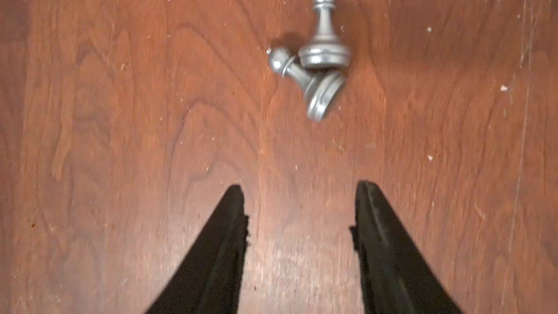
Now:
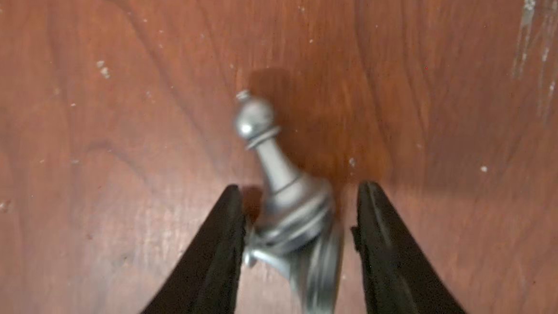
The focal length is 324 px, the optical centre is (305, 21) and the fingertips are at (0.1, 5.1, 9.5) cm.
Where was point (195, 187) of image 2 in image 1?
[243, 50]
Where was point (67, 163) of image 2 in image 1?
[164, 37]
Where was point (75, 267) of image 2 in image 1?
[165, 107]
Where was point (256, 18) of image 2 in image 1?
out of view
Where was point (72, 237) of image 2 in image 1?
[164, 86]
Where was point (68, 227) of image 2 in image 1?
[162, 79]
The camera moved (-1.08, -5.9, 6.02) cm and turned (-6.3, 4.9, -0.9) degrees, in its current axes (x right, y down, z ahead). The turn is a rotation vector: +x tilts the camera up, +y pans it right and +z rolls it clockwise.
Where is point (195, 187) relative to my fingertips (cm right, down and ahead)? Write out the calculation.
In image 1: (243, 50)
Lens distortion: small
Corrected for the turn = (243, 50) rotated by (6.3, -4.9, 0.9) degrees = (214, 13)
Shift in y = 13 - 187 = -174 px
Pixels from centre = 13 - 21 = -8 px
Depth = (focal length × move down - pixels from centre × move ahead) / shift = (324 × (-5.9) - (-8) × 6.02) / (-174) = (-1911.6 - (-48.16)) / (-174) = -1863.44 / (-174) = 10.7 cm
Right of the camera ≈ -3.6 cm
Down from the camera ≈ 5.1 cm
Offset = (right, down, depth) - fingertips = (-3.6, 5.1, 10.7) - (0.1, 5.1, 9.5) = (-3.7, 0.0, 1.2) cm
Between the fingers? maybe
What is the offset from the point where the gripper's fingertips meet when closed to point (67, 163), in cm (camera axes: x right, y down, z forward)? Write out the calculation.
In image 1: (164, 37)
Lens distortion: small
Corrected for the turn = (164, 37) rotated by (6.3, -4.9, 0.9) degrees = (130, -1)
Shift in y = -1 - 163 = -164 px
Pixels from centre = -1 - 21 = -22 px
Depth = (focal length × move down - pixels from centre × move ahead) / shift = (324 × (-5.9) - (-22) × 6.02) / (-164) = (-1911.6 - (-132.44)) / (-164) = -1779.16 / (-164) = 10.8 cm
Right of the camera ≈ -7.9 cm
Down from the camera ≈ 4.5 cm
Offset = (right, down, depth) - fingertips = (-7.9, 4.5, 10.8) - (0.1, 5.1, 9.5) = (-8.0, -0.6, 1.3) cm
Between the fingers? no
